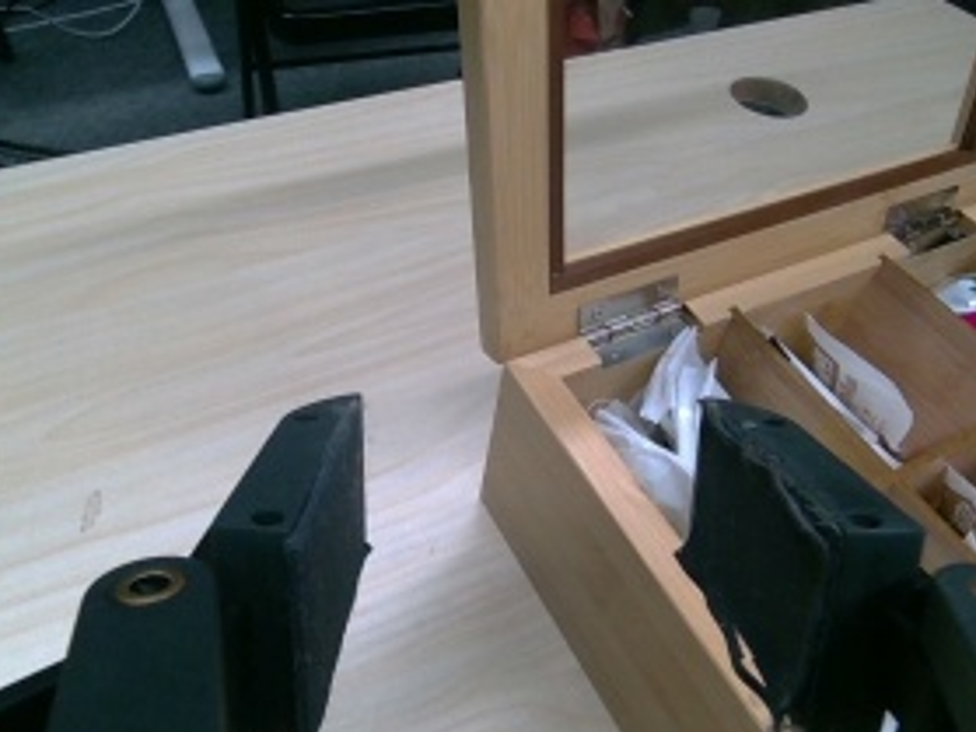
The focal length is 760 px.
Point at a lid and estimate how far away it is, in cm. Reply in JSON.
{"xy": [743, 138], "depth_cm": 26.0}
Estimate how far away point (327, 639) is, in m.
0.083
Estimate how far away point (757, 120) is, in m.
0.263
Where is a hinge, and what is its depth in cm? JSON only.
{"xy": [631, 323], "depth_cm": 23.6}
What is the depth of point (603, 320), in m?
0.234
